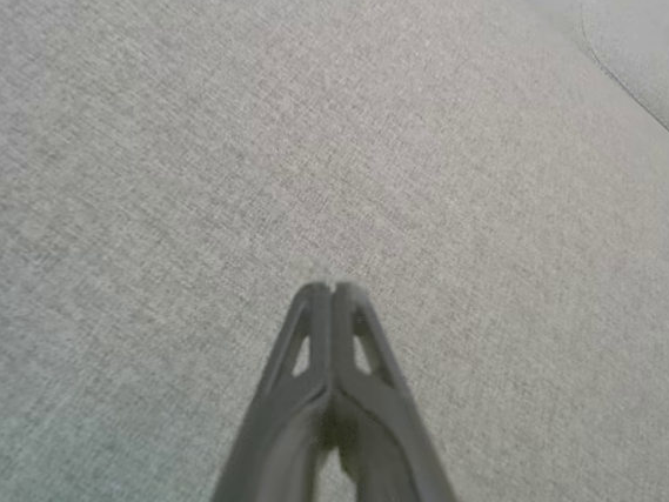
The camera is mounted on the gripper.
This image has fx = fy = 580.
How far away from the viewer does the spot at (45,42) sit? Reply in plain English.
Looking through the camera, the spot at (45,42) is about 6.1 in away.
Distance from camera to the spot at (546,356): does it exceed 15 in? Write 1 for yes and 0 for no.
0
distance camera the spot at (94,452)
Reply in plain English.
The estimated depth of the spot at (94,452) from the camera is 4.7 in.
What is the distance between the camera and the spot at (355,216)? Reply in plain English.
Seen from the camera, the spot at (355,216) lies at a depth of 7.1 in.
